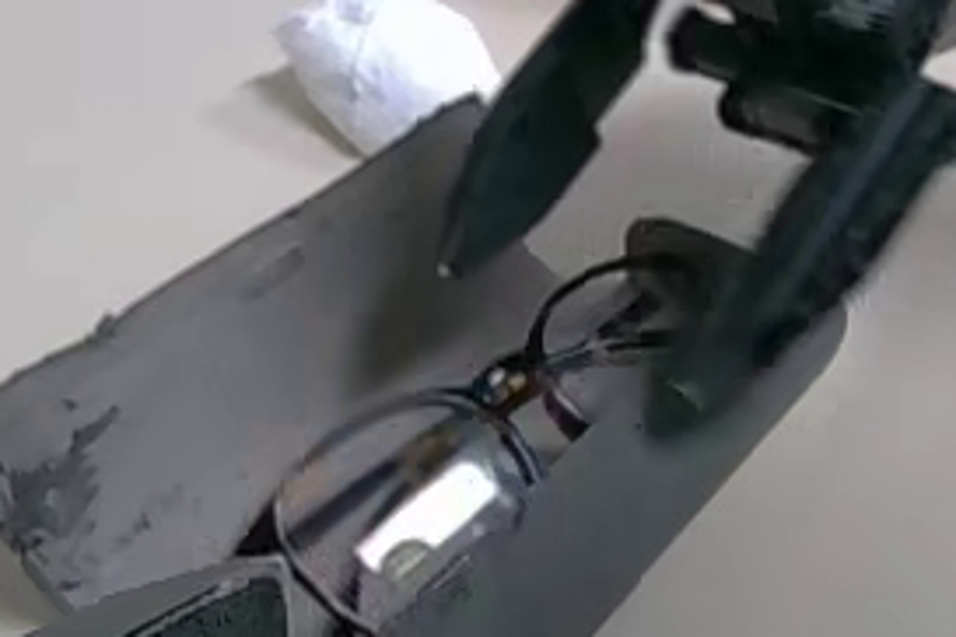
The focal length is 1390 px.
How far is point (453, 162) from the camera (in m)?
0.317
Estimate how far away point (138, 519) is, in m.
0.270
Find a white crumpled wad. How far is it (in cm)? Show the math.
Location: (386, 50)
Edge pixels: (303, 96), (462, 17)
Span in the image = √((462 − 303)² + (96 − 17)²) = 178 px
Real span ≈ 5.7 cm
Distance from the camera = focal length × real span / span in the image = 1390 × 5.7 / 178 = 44.5 cm
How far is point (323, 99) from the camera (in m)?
0.414
